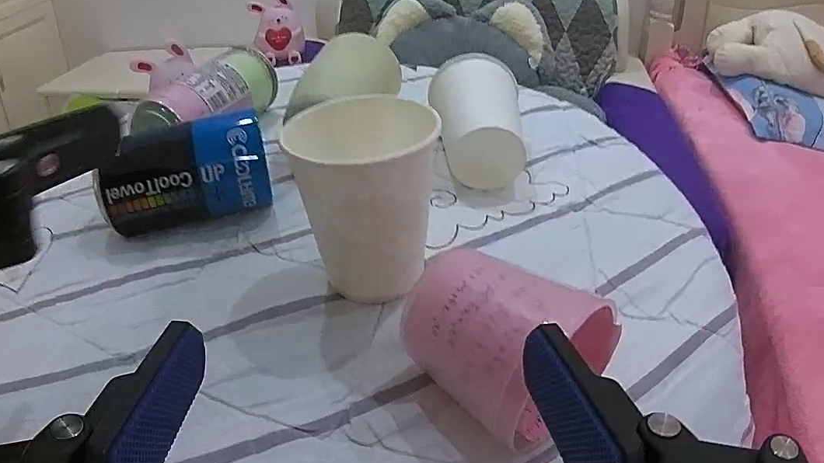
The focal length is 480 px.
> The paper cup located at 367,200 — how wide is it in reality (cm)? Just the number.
5.8
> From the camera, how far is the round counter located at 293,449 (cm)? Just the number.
17.1
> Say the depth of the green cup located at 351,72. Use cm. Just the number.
35.3
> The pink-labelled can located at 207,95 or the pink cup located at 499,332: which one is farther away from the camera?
pink-labelled can
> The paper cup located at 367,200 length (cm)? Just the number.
10.2
